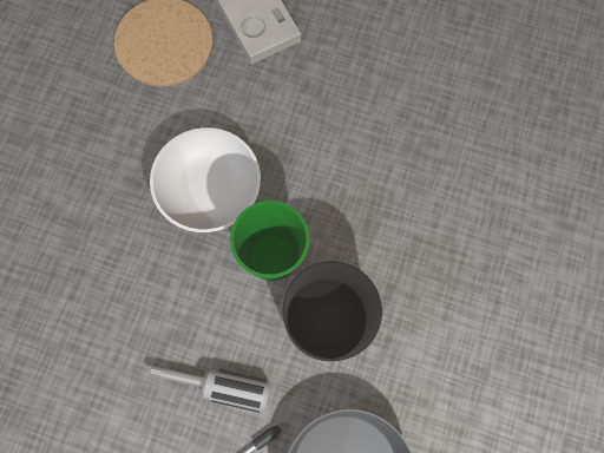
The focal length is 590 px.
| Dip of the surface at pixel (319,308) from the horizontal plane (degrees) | 0 |
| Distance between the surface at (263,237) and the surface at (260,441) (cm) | 18.2 |
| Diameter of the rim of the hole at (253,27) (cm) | 2.5 |
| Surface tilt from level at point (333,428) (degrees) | 0 |
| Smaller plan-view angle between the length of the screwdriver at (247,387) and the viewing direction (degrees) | 83 |
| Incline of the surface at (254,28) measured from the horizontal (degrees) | 1 |
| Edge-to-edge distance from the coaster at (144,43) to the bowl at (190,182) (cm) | 7.0 |
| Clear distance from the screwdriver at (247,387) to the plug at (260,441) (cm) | 1.7 |
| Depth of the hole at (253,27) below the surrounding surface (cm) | 0.4 |
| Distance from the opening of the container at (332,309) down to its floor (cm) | 7.4 |
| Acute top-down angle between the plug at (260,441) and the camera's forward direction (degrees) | 50 |
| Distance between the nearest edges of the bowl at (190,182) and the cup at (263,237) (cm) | 1.4 |
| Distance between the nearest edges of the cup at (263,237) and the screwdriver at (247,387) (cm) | 8.5 |
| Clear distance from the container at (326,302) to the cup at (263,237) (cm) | 0.5 |
